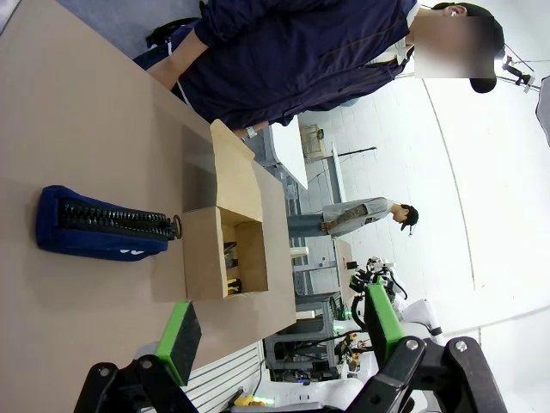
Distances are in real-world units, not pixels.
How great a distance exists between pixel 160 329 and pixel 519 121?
5128 mm

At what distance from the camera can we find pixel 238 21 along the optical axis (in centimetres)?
60.6

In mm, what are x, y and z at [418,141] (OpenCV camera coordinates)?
(2118, -1028, 4195)

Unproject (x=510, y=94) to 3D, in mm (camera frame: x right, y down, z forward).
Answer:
(3645, -1816, 3608)

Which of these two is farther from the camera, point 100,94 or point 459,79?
point 459,79

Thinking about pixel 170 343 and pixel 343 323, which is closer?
pixel 170 343

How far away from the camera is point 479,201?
369.7 cm

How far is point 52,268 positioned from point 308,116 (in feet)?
16.16

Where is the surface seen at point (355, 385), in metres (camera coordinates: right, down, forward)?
(0.268, 0.587, 0.911)

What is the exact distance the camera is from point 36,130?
1.037 feet

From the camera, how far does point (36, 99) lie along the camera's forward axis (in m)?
0.31

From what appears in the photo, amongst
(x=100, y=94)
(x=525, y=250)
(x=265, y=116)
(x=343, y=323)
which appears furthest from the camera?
(x=525, y=250)

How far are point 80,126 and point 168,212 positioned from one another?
247 millimetres

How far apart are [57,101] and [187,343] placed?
1.369 feet

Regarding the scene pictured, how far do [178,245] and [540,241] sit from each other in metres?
4.65

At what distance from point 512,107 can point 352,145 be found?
2.70 m

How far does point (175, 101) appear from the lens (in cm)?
65.6

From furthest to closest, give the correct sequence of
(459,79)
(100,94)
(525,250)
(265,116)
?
1. (459,79)
2. (525,250)
3. (265,116)
4. (100,94)

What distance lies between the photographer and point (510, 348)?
10.115ft

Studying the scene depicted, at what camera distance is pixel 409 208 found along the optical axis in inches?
106.56

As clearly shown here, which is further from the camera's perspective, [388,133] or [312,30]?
[388,133]

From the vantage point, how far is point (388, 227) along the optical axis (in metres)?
4.20

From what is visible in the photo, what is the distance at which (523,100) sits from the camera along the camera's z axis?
3488 millimetres
